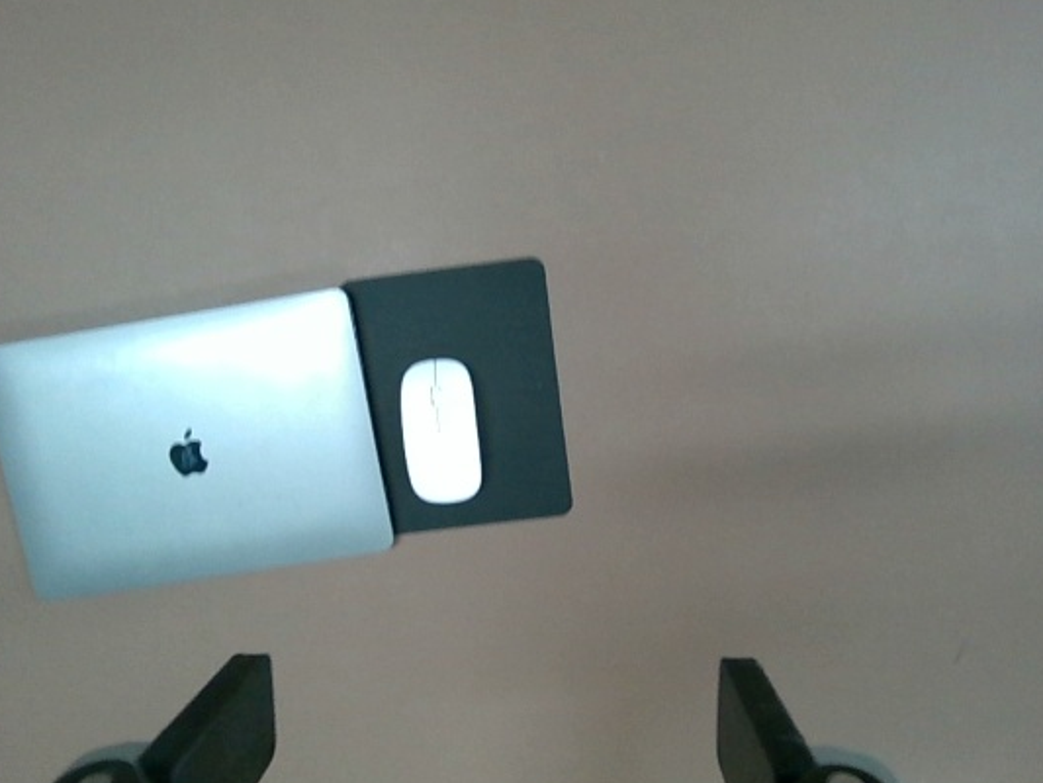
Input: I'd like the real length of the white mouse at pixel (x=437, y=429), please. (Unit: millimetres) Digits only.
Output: 114
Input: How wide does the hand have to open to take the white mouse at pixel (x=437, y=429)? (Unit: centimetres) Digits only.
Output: 5.6
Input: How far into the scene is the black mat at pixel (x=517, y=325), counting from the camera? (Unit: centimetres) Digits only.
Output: 59.8
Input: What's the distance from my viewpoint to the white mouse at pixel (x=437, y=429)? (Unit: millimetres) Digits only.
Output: 590
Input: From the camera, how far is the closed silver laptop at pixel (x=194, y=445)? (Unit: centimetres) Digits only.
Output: 60.0
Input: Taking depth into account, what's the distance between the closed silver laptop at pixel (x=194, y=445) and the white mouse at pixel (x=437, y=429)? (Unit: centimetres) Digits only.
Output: 19.6
